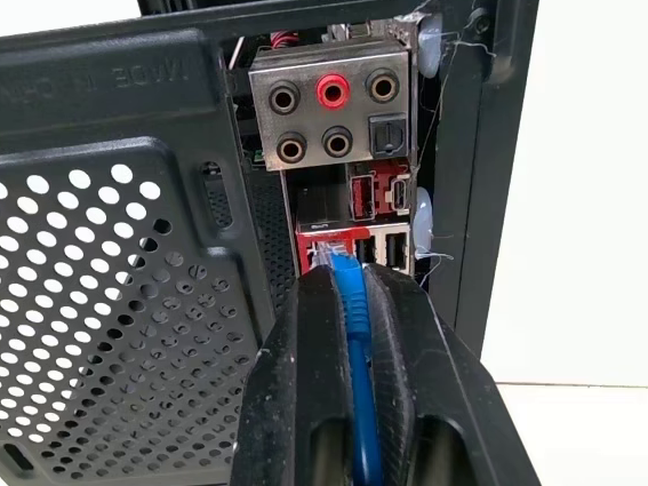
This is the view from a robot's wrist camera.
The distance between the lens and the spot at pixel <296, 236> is 12.4 cm.
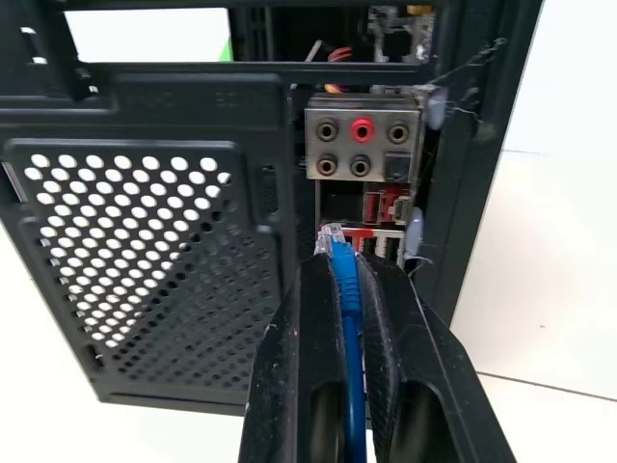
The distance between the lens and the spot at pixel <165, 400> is 21.2 cm.
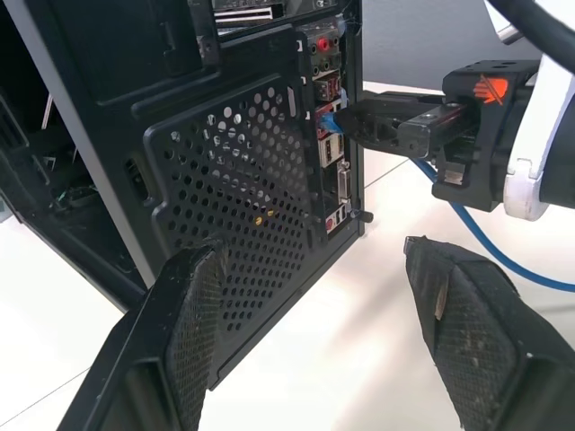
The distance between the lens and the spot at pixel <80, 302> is 29.5 cm.
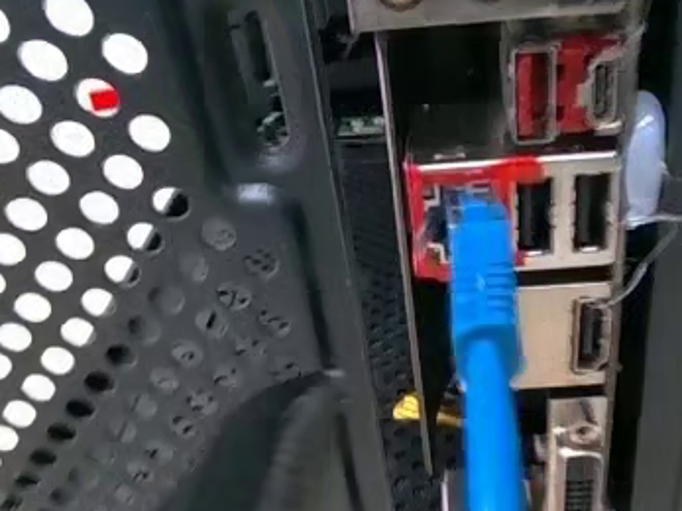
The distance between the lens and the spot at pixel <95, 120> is 11.4 cm.
